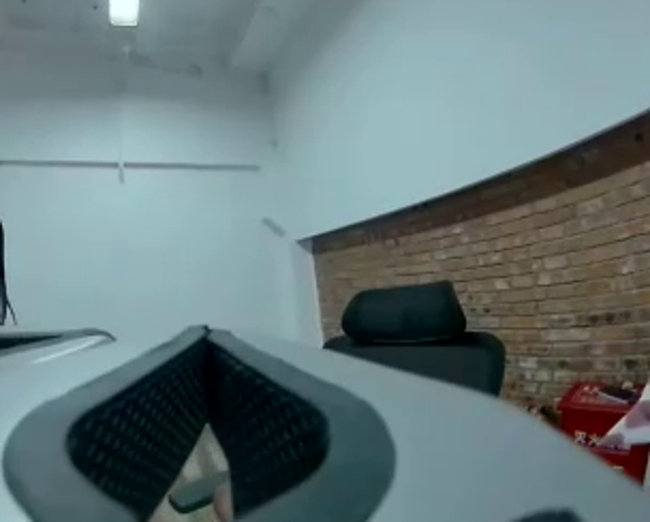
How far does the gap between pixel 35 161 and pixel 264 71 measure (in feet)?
7.144

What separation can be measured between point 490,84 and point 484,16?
286mm

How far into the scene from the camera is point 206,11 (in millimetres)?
1817

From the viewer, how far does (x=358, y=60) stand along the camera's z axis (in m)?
1.744

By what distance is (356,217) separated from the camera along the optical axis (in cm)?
202.9

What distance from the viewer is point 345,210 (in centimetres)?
210.3

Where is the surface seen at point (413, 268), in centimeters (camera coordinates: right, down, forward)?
(48.8, 4.8, 188.0)

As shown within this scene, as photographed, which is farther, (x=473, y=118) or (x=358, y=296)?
(x=473, y=118)

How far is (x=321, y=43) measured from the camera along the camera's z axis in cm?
197.2

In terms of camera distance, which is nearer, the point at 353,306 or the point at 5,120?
the point at 353,306

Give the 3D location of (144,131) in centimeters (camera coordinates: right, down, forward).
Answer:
(-137.2, -98.3, 209.3)

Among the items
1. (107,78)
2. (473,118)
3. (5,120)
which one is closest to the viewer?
(473,118)

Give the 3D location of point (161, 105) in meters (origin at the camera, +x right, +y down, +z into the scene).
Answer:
(-1.279, -1.240, 2.168)

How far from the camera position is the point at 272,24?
2.071 metres

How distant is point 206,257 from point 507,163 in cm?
198.7

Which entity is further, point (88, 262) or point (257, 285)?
point (257, 285)

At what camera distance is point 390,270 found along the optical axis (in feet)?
6.645

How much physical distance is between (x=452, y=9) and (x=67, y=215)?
8.652 ft

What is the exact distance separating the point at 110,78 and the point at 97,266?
1.562m

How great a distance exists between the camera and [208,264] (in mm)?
2362

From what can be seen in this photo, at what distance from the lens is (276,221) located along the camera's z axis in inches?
105.45

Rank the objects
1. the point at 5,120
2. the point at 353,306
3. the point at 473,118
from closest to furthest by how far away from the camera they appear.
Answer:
the point at 353,306 < the point at 473,118 < the point at 5,120

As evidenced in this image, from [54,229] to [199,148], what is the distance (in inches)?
51.30
